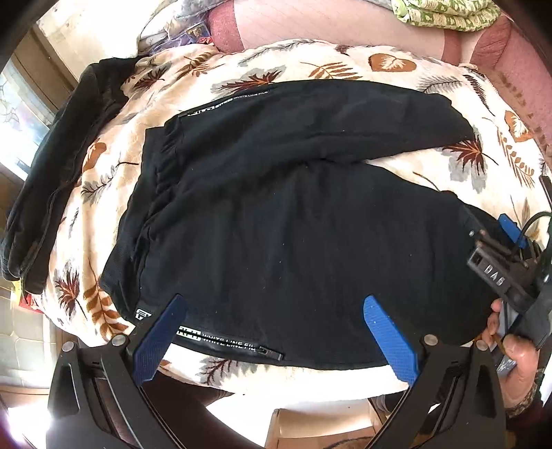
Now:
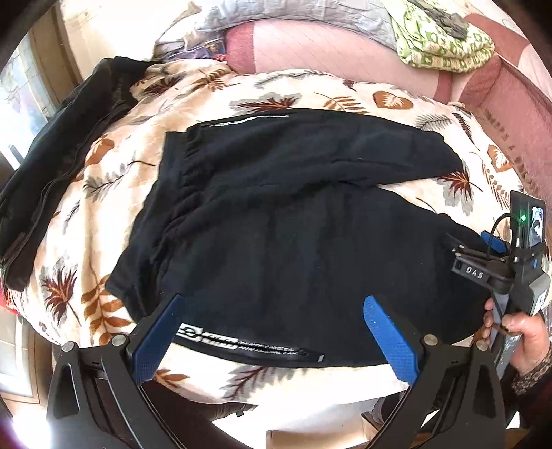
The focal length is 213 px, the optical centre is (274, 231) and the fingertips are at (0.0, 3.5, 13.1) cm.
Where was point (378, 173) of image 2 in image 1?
[363, 146]
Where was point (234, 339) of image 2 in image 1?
[198, 331]
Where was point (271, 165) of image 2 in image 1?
[244, 149]
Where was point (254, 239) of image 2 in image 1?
[219, 230]
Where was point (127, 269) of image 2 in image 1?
[113, 267]
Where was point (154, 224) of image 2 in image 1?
[133, 223]
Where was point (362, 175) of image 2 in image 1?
[342, 149]
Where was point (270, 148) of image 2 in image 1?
[245, 130]
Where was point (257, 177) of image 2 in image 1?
[228, 163]
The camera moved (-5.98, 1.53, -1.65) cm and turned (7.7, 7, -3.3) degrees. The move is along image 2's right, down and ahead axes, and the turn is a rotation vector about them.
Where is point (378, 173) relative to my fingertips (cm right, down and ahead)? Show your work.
Match in image 1: (363, 146)
Lens distortion: large, but it has little effect on this depth
With the camera's turn undone = (363, 146) rotated by (-7.7, -7, 3.3) degrees = (334, 184)
Disparity in x = 334 − 378 = -44 px
Pixels from centre = 334 − 274 = 60 px
Depth = (focal length × move right − pixels from centre × move ahead) ÷ disparity = (213 × (-5.98) − 60 × (-1.65)) ÷ (-44) = (-1273.74 − (-99)) ÷ (-44) = -1174.74 ÷ (-44) = 26.7 cm
Right of the camera ≈ 14.8 cm
Down from the camera ≈ -8.3 cm
From the fingertips = (right, down, depth) − fingertips = (14.8, -8.3, 26.7) − (0.0, 3.5, 13.1) = (14.8, -11.8, 13.6) cm
Between the fingers? no
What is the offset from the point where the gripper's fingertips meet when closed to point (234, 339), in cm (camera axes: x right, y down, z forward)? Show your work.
Match in image 1: (198, 331)
Lens distortion: too large to triangulate
Depth by eye ≈ 16.7 cm
Right of the camera ≈ -3.5 cm
Down from the camera ≈ 9.4 cm
From the fingertips = (right, down, depth) − fingertips = (-3.5, 9.4, 16.7) − (0.0, 3.5, 13.1) = (-3.5, 5.9, 3.6) cm
Between the fingers? no
